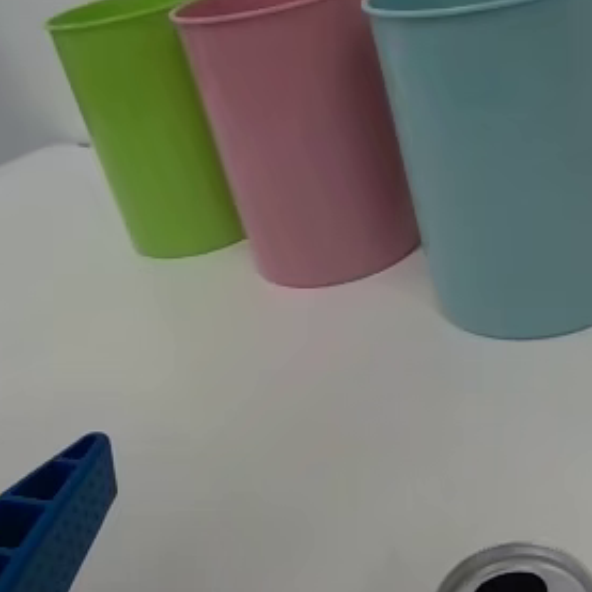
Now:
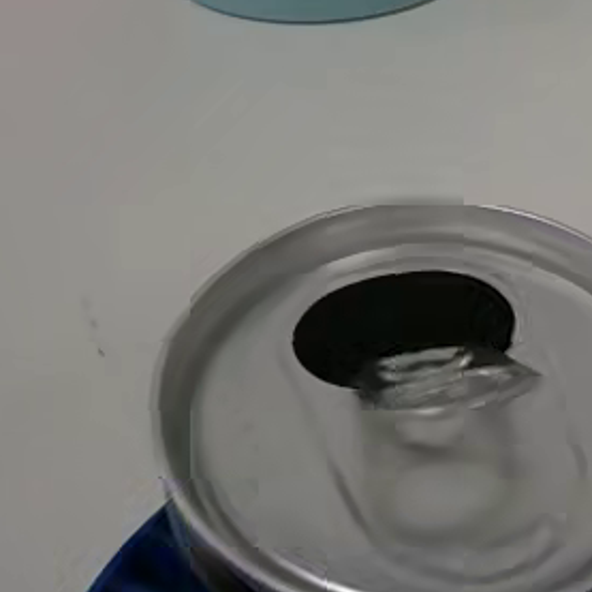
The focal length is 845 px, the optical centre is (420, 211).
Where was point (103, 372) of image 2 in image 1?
[395, 580]
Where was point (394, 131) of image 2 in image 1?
[569, 426]
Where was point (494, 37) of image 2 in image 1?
out of view
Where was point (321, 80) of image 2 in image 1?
[527, 385]
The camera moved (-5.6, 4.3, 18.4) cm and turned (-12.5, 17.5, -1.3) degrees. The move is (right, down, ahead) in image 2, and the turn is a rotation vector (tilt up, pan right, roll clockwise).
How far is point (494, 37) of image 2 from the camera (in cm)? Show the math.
In image 1: out of view, so can't triangulate
Depth: about 35.3 cm
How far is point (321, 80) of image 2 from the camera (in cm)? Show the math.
In image 1: (527, 385)
Lens distortion: small
With the camera's turn undone = (527, 385) rotated by (12.5, -17.5, 1.3) degrees = (264, 197)
Parallax in y = 197 - 80 = 117 px
Pixels from centre = 197 - 211 = -14 px
Depth = (focal length * move down - pixels from centre * move ahead) / parallax = (845 * 4.3 - (-14) * 18.4) / 117 = (3633.5 - (-257.6)) / 117 = 3891.1 / 117 = 33.3 cm
